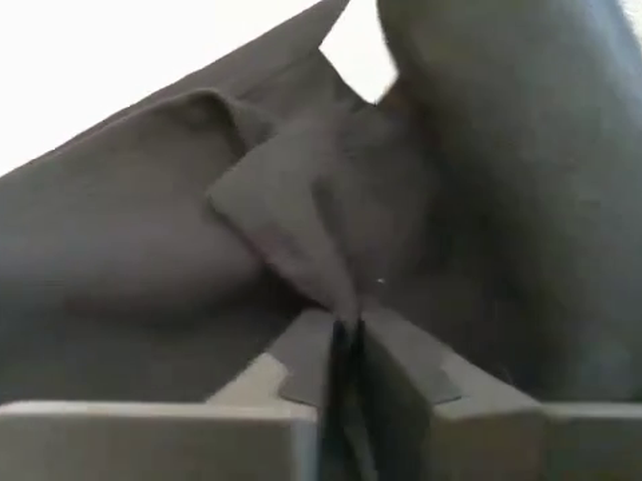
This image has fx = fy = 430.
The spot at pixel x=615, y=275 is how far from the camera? 113 mm
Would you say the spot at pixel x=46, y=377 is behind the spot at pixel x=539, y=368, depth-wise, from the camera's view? No
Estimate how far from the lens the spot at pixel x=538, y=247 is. 113 mm
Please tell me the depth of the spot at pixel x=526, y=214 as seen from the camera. 112 mm
